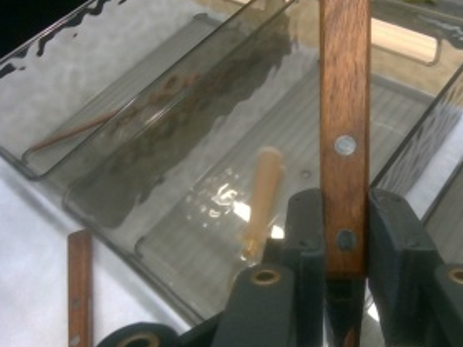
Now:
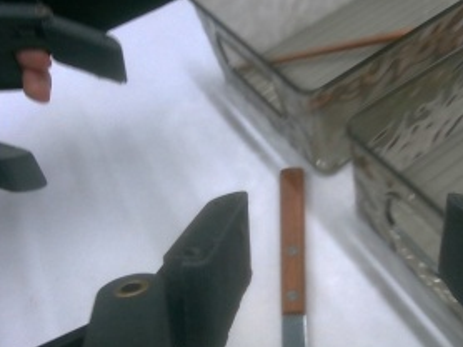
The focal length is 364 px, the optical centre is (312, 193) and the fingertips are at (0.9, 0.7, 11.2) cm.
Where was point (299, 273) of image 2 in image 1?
[82, 320]
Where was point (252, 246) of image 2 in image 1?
[50, 309]
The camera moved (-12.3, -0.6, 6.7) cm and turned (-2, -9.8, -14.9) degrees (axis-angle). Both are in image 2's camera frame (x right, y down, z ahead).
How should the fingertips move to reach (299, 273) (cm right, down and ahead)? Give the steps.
Same point in image 1: (82, 320)
Lens distortion: small
Without the rotation = (82, 320) rotated by (2, 9.8, 14.9) degrees = (142, 246)
Parallax in x = 142 - 299 = -157 px
Pixels from centre = 142 - 312 = -170 px
Depth = (focal length * move right - pixels from centre * move ahead) / parallax = (364 * (-12.3) - (-170) * 6.7) / (-157) = (-4477.2 - (-1139)) / (-157) = -3338.2 / (-157) = 21.3 cm
Right of the camera = (x - centre x) * depth / focal length = (299 - 312) * 21.3 / 364 = -0.8 cm
Down from the camera = (y - centre y) * depth / focal length = (273 - 193) * 21.3 / 364 = 4.7 cm
Offset = (right, down, depth) - fingertips = (-0.8, 4.7, 21.3) - (0.9, 0.7, 11.2) = (-1.7, 4.0, 10.1) cm
Would the fingertips close on that exact spot? no
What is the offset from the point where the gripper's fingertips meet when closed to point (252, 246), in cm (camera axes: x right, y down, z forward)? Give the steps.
Same point in image 1: (50, 309)
Lens distortion: small
Without the rotation = (50, 309) rotated by (2, 9.8, 14.9) degrees = (119, 228)
Parallax in x = 119 - 252 = -133 px
Pixels from centre = 119 - 312 = -193 px
Depth = (focal length * move right - pixels from centre * move ahead) / parallax = (364 * (-12.3) - (-193) * 6.7) / (-133) = (-4477.2 - (-1293.1)) / (-133) = -3184.1 / (-133) = 23.9 cm
Right of the camera = (x - centre x) * depth / focal length = (252 - 312) * 23.9 / 364 = -3.9 cm
Down from the camera = (y - centre y) * depth / focal length = (246 - 193) * 23.9 / 364 = 3.5 cm
Offset = (right, down, depth) - fingertips = (-3.9, 3.5, 23.9) - (0.9, 0.7, 11.2) = (-4.8, 2.8, 12.7) cm
Would the fingertips close on that exact spot? no
